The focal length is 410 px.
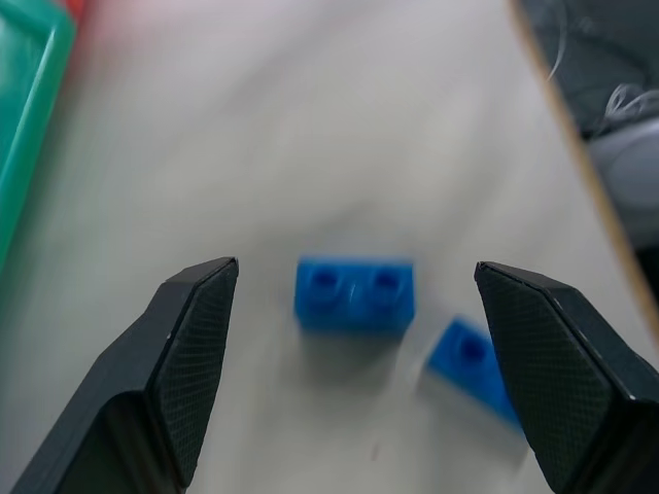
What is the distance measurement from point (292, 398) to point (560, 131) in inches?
5.44

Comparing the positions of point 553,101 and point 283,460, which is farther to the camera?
point 553,101

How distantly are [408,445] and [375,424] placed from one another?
10 mm

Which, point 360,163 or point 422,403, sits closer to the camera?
point 422,403

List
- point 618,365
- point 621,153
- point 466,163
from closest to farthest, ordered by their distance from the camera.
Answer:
point 618,365
point 466,163
point 621,153

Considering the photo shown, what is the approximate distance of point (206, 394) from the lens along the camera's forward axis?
0.255 feet

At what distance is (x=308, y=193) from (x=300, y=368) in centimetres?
6.2

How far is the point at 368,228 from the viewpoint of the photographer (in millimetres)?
139

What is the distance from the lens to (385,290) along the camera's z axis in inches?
4.61

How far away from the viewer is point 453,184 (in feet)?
0.479

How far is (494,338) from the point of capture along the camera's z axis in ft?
0.335

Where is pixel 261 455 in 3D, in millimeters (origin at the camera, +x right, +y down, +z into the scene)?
(-18, 57, 111)

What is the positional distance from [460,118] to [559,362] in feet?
0.381

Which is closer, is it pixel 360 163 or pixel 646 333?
pixel 646 333

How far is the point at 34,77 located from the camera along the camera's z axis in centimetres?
14.0

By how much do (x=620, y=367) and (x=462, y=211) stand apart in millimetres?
86

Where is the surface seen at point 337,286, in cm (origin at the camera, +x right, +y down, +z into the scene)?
(0.2, 1.1, 11.8)

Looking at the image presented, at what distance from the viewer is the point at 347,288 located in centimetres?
11.8

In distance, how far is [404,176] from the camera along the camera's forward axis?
5.86 inches

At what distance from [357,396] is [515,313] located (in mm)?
52

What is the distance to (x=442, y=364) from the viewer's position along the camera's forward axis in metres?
0.113

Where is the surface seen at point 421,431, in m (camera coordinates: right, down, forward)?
(0.026, 0.051, 0.111)

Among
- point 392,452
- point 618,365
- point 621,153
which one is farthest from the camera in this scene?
point 621,153
